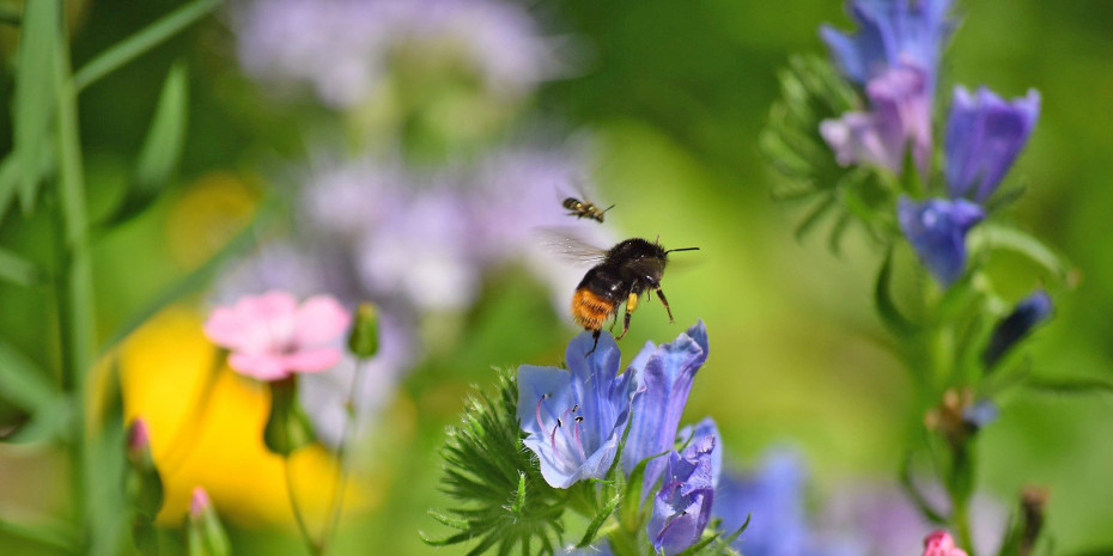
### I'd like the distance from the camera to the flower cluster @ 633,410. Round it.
25 centimetres

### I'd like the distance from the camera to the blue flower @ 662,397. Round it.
25 centimetres

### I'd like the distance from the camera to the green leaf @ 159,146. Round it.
30 centimetres

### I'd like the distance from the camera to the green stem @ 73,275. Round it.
30 centimetres

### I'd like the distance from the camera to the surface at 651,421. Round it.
25 centimetres

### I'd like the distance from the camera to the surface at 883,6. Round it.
31 centimetres

